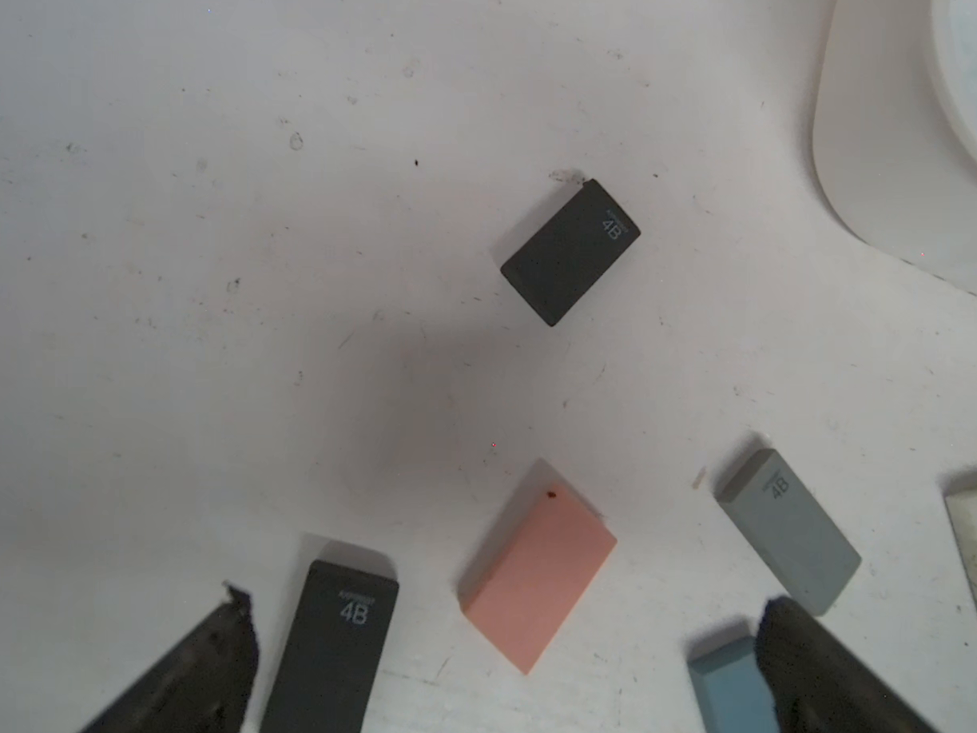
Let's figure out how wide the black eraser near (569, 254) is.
2.4 centimetres
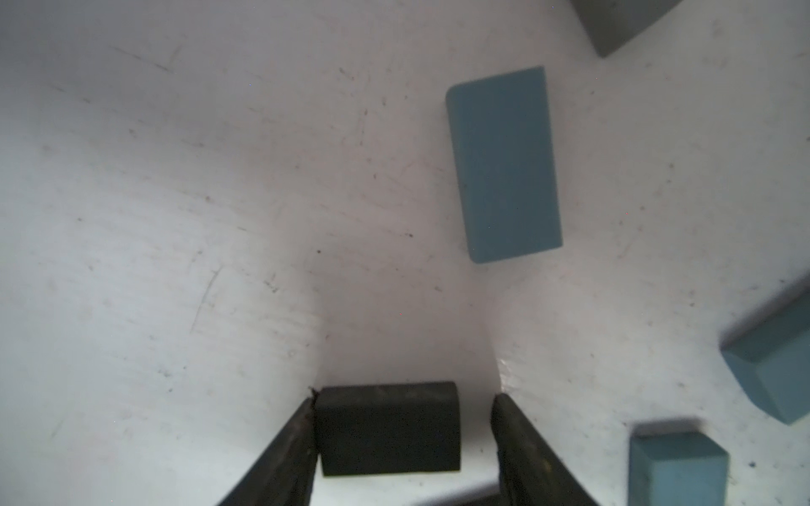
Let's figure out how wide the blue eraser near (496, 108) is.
2.4 centimetres
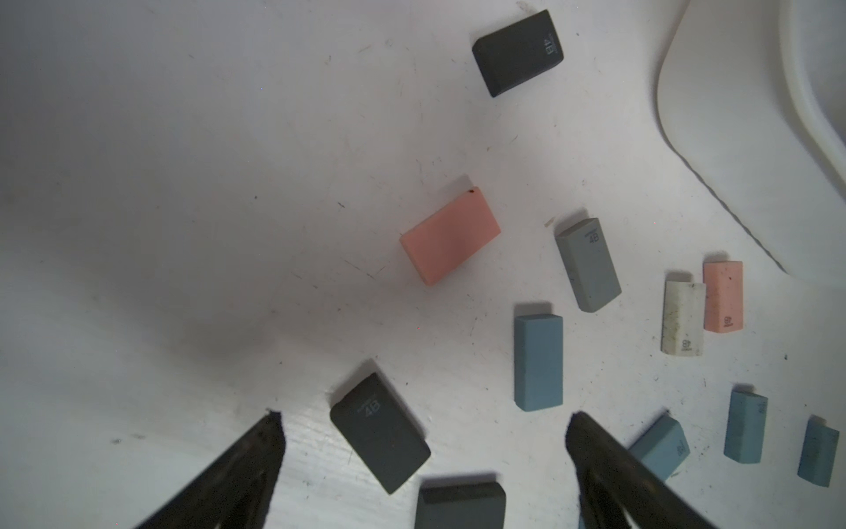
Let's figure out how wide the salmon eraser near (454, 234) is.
2.5 centimetres
